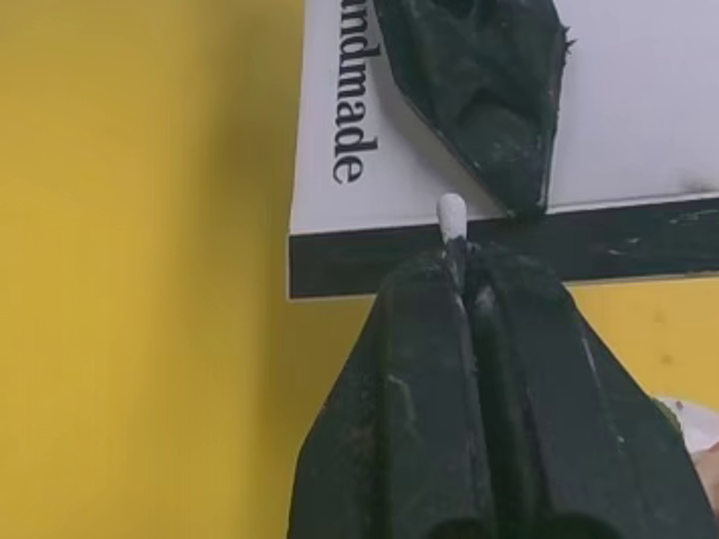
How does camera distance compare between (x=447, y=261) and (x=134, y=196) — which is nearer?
(x=447, y=261)

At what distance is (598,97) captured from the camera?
0.373ft

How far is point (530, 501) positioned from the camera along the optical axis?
63 mm

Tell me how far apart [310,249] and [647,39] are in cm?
6.1

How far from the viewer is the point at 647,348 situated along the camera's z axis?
250mm

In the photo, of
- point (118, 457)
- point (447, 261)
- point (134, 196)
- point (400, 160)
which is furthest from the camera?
point (134, 196)

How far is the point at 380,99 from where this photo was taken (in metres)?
0.13

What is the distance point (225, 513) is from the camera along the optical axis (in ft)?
0.57

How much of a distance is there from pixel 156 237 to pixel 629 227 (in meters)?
0.13

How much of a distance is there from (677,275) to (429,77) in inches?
1.78

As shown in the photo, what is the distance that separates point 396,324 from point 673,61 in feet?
0.21

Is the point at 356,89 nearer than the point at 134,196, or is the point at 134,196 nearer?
the point at 356,89

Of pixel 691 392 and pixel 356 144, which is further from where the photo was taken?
pixel 691 392

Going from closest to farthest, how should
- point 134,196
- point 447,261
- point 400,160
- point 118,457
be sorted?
point 447,261, point 400,160, point 118,457, point 134,196

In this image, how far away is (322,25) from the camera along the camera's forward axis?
135 mm

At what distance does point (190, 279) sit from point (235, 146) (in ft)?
0.16

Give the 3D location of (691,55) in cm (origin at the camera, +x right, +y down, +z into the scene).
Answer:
(4.9, -3.1, 11.1)

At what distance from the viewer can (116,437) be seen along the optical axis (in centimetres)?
17.4

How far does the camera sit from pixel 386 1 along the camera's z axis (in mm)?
121

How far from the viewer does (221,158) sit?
228 millimetres

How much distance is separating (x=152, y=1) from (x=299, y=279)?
0.17m

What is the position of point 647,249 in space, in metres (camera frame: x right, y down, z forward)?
(0.039, -0.003, 0.107)

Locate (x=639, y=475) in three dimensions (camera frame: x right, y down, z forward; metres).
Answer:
(0.022, 0.016, 0.063)
